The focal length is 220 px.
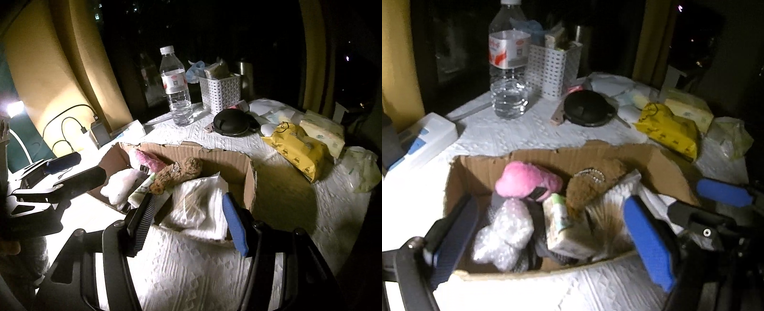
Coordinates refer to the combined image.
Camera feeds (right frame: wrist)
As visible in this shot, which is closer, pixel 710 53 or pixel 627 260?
pixel 627 260

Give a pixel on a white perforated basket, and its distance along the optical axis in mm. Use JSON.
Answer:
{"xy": [553, 67], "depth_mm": 407}

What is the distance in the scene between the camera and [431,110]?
348 mm

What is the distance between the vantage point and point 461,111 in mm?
372

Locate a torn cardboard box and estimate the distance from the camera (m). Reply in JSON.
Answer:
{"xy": [585, 154], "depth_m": 0.260}

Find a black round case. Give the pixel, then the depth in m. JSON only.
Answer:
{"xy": [587, 108], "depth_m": 0.378}

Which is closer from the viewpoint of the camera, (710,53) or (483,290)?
(483,290)

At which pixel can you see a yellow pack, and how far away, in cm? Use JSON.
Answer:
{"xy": [671, 128], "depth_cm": 36.7}

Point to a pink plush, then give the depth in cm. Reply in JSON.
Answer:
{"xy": [527, 180], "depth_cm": 21.3}

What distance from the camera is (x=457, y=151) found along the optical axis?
0.301m

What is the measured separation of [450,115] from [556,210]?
0.946 feet

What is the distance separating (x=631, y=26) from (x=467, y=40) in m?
0.618

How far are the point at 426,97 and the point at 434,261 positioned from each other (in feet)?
1.226

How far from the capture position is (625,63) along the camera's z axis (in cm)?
82.4

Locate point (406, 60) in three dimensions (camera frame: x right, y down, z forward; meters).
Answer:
(-0.219, -0.125, 0.208)

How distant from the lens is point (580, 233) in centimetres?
20.0

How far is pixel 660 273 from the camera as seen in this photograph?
2.98 inches

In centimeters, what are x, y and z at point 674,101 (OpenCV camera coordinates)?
(21.7, -10.9, 41.4)

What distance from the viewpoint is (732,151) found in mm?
397

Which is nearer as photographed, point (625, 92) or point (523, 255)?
point (523, 255)

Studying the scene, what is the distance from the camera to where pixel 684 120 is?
39.8 cm

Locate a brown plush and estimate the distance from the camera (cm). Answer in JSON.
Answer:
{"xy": [587, 192], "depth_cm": 22.3}

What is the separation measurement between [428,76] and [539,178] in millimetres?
298
